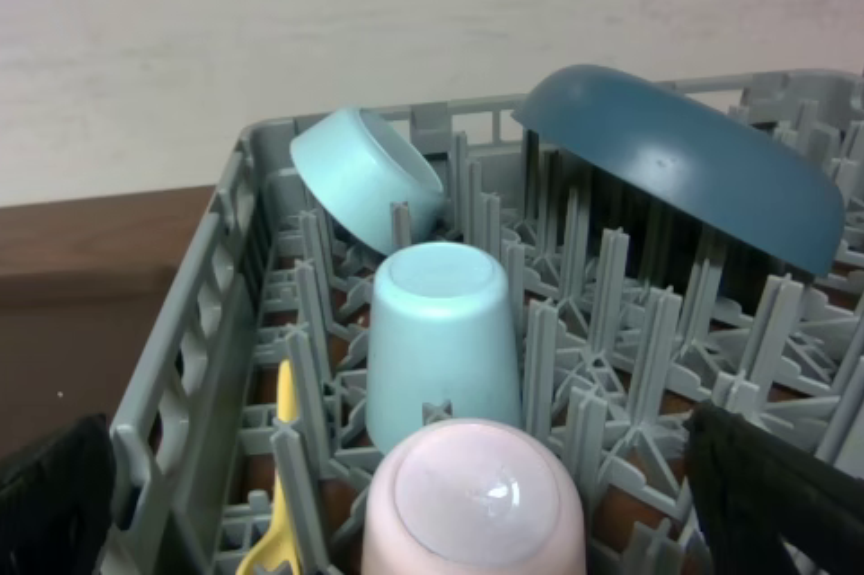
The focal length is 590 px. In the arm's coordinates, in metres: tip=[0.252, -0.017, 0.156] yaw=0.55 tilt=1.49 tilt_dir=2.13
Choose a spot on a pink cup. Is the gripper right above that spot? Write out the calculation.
Pink cup: pixel (475, 502)
Spot straight below the gripper: below the picture
Offset right in the picture ≈ 0.017 m
Offset up in the picture ≈ 0.034 m
Picture right, in the arm's axes = (cos(yaw), sin(yaw)) = (cos(0.55), sin(0.55)) = (0.853, 0.523)
Picture up, in the arm's axes = (-sin(yaw), cos(yaw)) = (-0.523, 0.853)
Move = offset right · picture right + offset up · picture up = 0.017 · (0.853, 0.523) + 0.034 · (-0.523, 0.853) = (-0.003, 0.038) m
Goal = tip + move = (0.252, -0.017) + (-0.003, 0.038) = (0.249, 0.021) m
Length of the move = √((-0.003)² + 0.038²) = 0.038 m
Lined up (within 0.02 m)? 0.038 ≥ 0.02, so no
